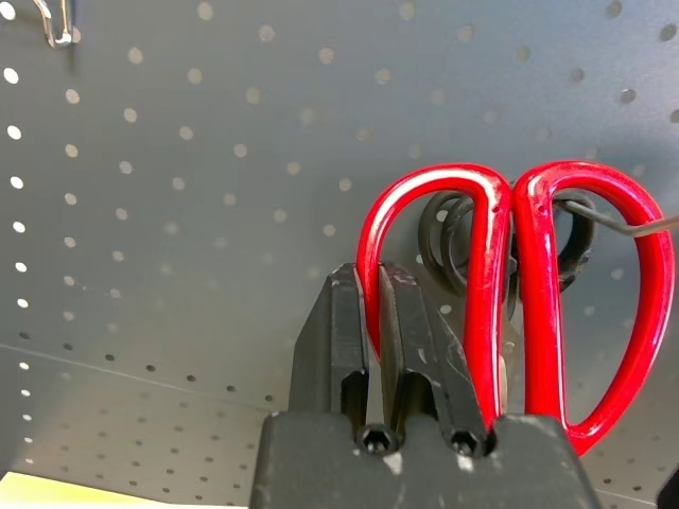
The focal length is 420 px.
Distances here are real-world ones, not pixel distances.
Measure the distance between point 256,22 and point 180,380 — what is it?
19.5cm

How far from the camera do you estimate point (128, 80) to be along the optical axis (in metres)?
0.169

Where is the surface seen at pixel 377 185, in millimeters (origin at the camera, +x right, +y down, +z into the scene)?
(18, -31, 187)

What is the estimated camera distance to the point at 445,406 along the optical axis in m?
0.069

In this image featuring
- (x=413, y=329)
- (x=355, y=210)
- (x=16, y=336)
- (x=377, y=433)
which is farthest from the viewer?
(x=16, y=336)

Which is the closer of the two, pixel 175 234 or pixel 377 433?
pixel 377 433

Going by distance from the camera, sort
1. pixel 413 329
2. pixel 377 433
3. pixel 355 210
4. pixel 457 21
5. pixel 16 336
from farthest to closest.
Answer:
1. pixel 16 336
2. pixel 355 210
3. pixel 457 21
4. pixel 413 329
5. pixel 377 433

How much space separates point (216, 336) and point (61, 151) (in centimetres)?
11.6

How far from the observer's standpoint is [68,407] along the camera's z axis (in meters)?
0.259

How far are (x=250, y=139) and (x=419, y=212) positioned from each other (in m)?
0.082

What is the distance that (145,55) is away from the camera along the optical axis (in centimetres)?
16.4

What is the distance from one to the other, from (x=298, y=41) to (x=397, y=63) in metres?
0.039

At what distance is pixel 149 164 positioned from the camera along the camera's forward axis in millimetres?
185

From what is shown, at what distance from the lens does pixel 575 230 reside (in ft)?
0.556

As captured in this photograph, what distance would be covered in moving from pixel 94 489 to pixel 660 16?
0.417m

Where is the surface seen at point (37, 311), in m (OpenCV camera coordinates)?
(-0.161, 0.032, 0.225)

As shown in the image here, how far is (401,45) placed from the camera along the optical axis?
16.1 centimetres

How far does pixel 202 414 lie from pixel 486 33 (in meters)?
0.253

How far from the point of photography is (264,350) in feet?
0.767

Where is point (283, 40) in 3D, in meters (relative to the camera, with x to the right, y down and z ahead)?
(-0.020, -0.082, 0.161)

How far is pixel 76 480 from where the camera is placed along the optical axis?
29.3 centimetres

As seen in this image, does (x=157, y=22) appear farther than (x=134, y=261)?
No
